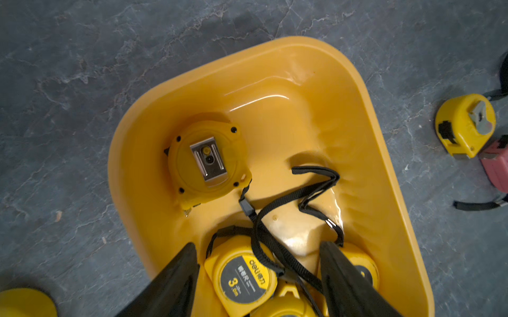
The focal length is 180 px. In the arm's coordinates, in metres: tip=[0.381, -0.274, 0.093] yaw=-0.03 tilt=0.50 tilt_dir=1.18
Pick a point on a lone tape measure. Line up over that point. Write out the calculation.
Lone tape measure: at (209, 162)
Where the gripper would land: (241, 212)
Gap right in the image ≈ -0.027 m
Gap up in the image ≈ 0.045 m
Image right, in the arm's axes = (cos(yaw), sin(yaw)) = (cos(-0.03), sin(-0.03)) = (1.000, -0.030)
Image up, in the arm's axes = (-sin(yaw), cos(yaw)) = (0.030, 1.000)
Move = gap right * image right + gap up * image up = -0.027 * (1.000, -0.030) + 0.045 * (0.030, 1.000) = (-0.026, 0.046) m
Goal = tip + move = (0.381, -0.274) + (-0.026, 0.046) = (0.355, -0.228) m
Length of the move = sqrt((-0.026)^2 + 0.046^2) = 0.053 m
Lined up before the move (within 0.02 m)? 0.053 >= 0.02, so no
